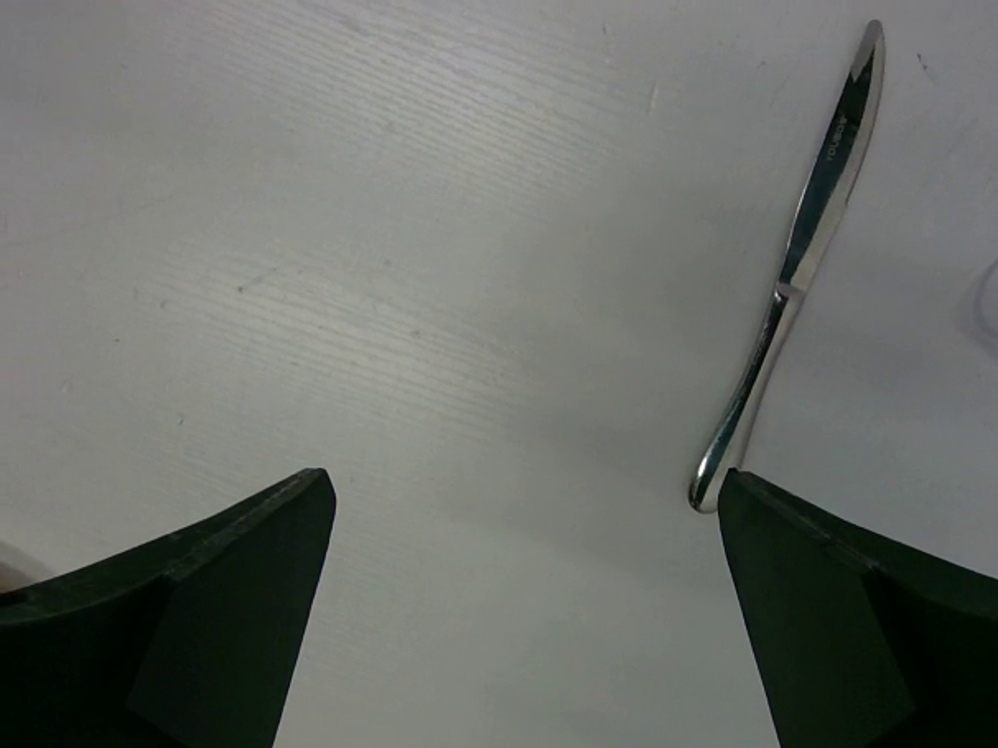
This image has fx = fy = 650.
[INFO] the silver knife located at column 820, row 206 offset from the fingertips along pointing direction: 12.5 cm
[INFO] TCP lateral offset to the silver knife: right 10.9 cm
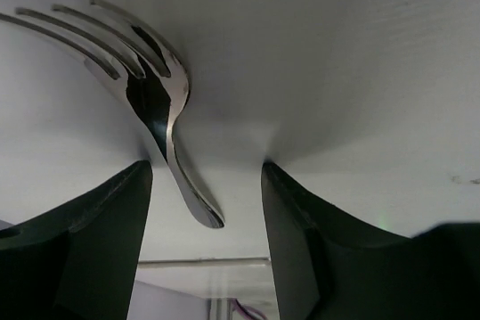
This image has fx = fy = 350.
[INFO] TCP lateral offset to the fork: left 1.5 cm
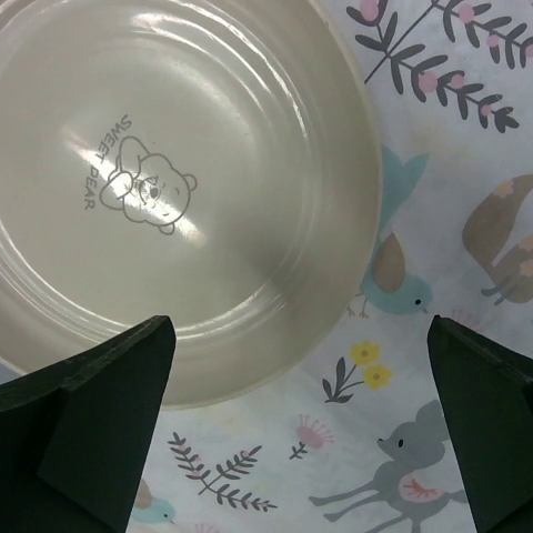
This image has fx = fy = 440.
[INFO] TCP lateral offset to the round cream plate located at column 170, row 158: left 5.4 cm
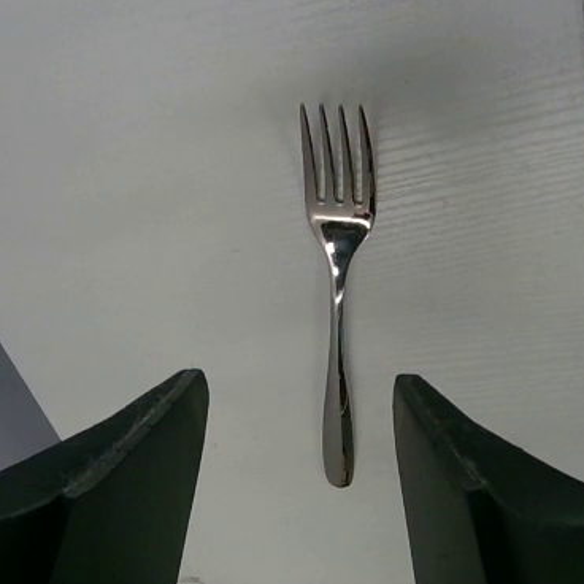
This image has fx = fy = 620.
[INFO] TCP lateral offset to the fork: right 1.2 cm
